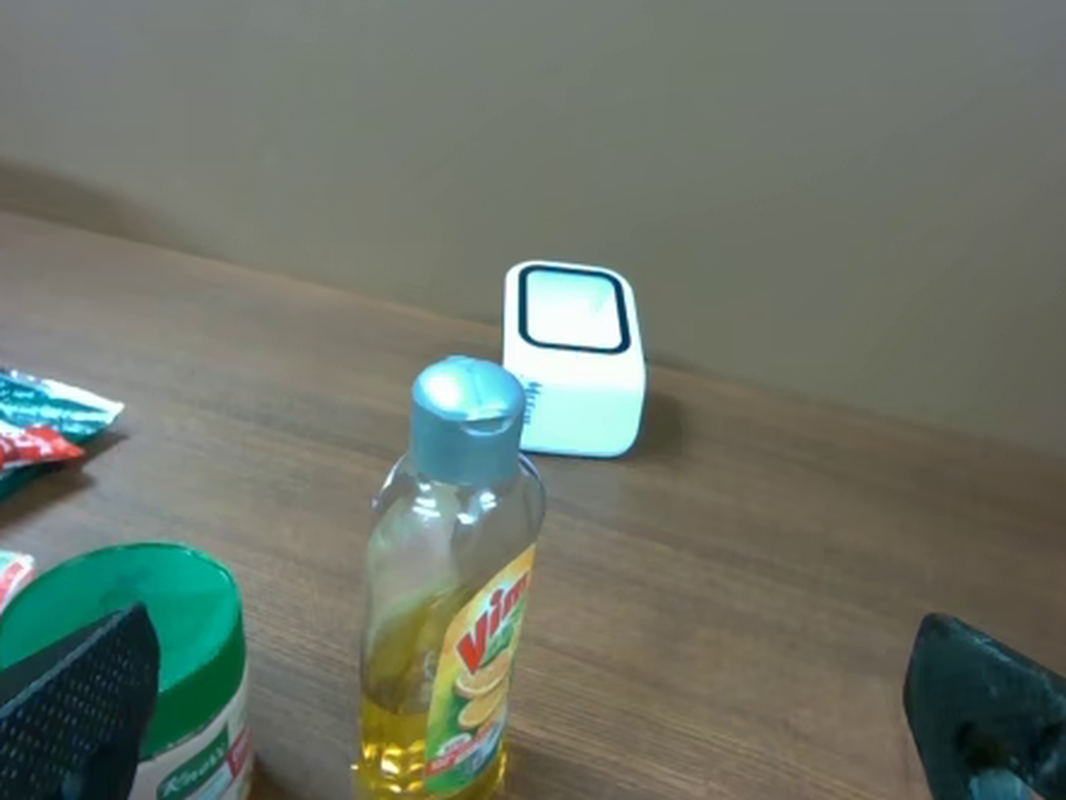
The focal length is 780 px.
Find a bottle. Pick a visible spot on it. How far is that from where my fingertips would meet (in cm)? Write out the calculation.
Where the fingertips would meet: at (531, 651), depth ~ 9.5 cm
Bottle: at (462, 496), depth ~ 21.0 cm
Forward = object depth - fingertip depth = 21.0 - 9.5 = 11.5 cm
Right of the fingertips ~ -1.9 cm
Down from the fingertips ~ 0.0 cm
Total distance = sqrt(forward**2 + right**2 + down**2) = sqrt(11.5**2 + (-1.9)**2 + 0.0**2) = 11.7 cm
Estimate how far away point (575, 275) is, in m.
0.55
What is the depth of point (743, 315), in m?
0.60
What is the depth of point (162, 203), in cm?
72.2
